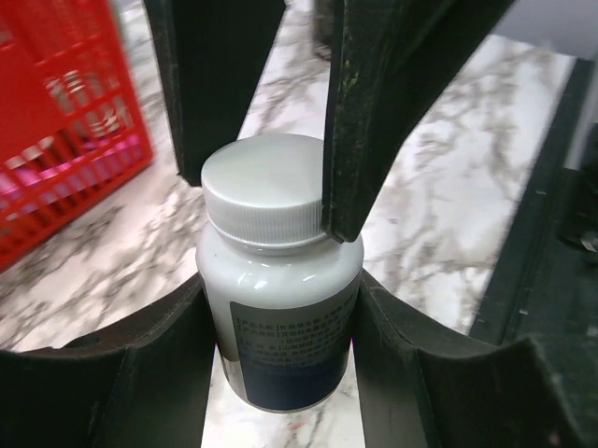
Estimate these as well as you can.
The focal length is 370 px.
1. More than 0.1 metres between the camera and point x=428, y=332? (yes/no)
no
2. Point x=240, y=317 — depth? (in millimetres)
about 97 millimetres
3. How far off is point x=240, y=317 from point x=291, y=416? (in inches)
about 9 inches
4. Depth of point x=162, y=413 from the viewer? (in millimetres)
about 84 millimetres
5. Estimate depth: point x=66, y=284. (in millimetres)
about 361 millimetres
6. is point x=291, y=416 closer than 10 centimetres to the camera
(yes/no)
no
